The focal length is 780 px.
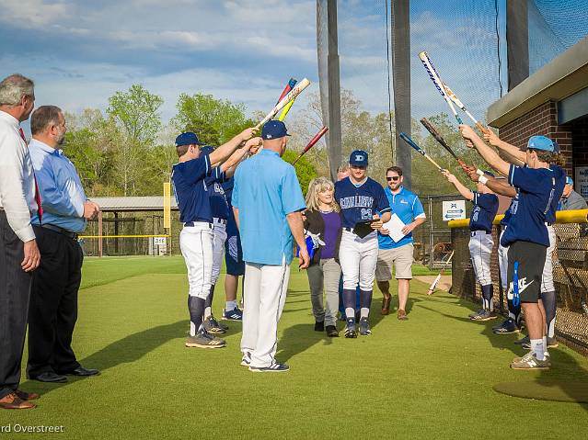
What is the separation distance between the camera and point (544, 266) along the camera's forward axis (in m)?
7.34

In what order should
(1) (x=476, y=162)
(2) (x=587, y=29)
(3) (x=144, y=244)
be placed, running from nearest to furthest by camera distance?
(2) (x=587, y=29), (1) (x=476, y=162), (3) (x=144, y=244)

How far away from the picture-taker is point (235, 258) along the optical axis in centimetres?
1106

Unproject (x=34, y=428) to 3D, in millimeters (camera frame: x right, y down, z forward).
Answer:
(-1654, 1332, 4991)

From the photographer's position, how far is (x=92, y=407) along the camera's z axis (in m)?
5.62

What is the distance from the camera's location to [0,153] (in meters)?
5.45

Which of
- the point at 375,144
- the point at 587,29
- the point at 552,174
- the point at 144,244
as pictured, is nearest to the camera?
the point at 552,174

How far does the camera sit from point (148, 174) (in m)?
76.6

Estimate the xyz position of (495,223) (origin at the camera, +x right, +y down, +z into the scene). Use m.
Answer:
(3.07, 0.06, 11.86)

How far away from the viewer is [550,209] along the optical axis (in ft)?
23.5

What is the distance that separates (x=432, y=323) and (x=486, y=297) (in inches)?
39.0

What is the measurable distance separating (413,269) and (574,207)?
14862 millimetres

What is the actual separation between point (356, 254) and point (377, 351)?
1.75 m

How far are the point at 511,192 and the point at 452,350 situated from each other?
2041 mm

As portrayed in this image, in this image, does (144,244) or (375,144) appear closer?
(375,144)

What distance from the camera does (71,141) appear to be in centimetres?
7713

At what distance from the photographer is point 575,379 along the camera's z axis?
6.64 m

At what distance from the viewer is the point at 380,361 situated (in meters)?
7.59

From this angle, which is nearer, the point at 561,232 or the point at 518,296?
the point at 518,296

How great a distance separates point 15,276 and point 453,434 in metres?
3.20

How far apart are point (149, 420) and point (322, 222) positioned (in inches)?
187

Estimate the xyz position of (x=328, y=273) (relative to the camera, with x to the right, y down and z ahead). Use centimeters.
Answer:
(43, 67, 979)

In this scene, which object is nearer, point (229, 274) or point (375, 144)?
point (229, 274)
